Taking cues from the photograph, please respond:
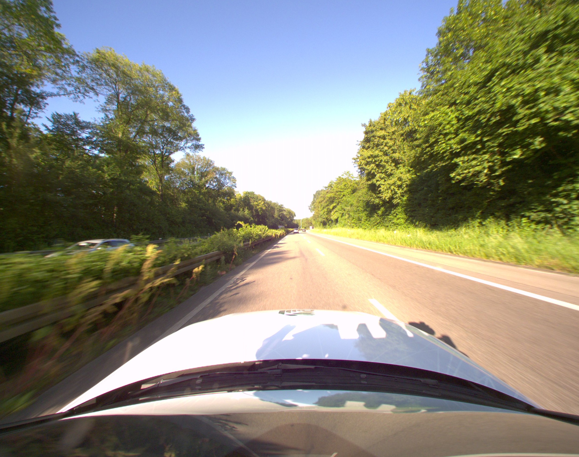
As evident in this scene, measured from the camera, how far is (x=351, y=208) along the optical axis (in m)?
45.8

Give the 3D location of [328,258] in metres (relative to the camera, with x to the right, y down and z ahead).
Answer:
(1.76, 1.56, 10.92)

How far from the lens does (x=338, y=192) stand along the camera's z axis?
204ft

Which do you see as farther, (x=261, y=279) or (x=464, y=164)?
(x=464, y=164)

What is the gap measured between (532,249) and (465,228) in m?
7.69

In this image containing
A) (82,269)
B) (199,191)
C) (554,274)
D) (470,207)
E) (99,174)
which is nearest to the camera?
(82,269)

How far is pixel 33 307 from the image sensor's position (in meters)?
2.43

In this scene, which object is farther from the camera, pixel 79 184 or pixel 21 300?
pixel 79 184

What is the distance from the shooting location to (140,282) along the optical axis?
11.6ft

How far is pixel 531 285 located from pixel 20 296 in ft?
30.7

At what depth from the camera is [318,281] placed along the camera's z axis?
6.14 m

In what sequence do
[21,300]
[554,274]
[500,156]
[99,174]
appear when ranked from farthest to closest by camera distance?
[99,174] → [500,156] → [554,274] → [21,300]

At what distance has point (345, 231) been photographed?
3848 centimetres

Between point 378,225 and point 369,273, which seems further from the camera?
point 378,225

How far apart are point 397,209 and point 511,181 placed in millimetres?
13498

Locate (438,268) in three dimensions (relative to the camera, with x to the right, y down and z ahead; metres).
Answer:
(5.22, 1.48, 7.82)

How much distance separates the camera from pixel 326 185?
62545 mm

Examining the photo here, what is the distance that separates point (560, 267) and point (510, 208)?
25.5 ft

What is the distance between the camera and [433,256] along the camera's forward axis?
1084 cm

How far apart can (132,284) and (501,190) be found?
59.7 ft

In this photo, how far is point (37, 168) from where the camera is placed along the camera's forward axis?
50.2 feet

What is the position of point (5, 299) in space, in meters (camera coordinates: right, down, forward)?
(-2.89, 0.72, 2.17)

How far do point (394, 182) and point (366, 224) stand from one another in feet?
45.3
